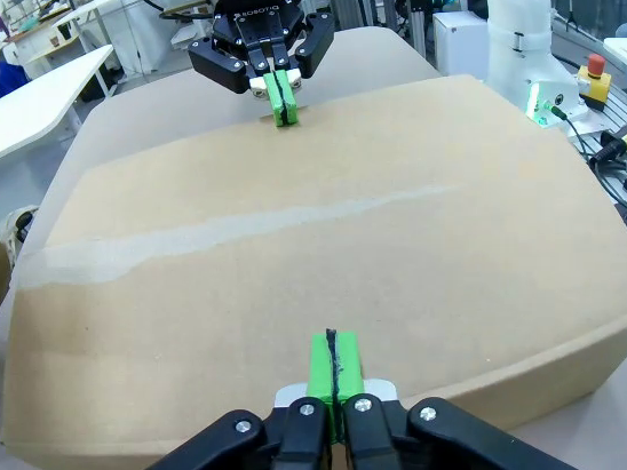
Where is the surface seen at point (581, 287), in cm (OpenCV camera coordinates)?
(12.8, 2.5, 16.7)

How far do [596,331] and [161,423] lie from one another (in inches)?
7.71

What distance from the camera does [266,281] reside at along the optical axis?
19.9cm

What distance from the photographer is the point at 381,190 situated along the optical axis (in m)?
0.230

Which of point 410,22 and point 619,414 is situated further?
point 410,22

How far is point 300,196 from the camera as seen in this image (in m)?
0.238

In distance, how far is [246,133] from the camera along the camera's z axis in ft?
0.984

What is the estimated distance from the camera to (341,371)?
118 millimetres

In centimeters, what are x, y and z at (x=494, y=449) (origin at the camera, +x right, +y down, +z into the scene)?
(4.1, 4.7, 7.7)

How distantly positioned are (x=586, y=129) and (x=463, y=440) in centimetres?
74.0

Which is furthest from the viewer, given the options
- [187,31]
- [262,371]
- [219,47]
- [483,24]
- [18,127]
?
[187,31]

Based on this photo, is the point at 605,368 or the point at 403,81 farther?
the point at 403,81

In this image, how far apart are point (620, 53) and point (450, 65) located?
120.1 centimetres

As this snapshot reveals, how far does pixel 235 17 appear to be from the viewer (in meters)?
0.320

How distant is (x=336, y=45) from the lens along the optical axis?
668mm

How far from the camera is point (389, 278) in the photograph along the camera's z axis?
190mm

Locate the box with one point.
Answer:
(322, 235)

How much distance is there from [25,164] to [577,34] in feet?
14.988
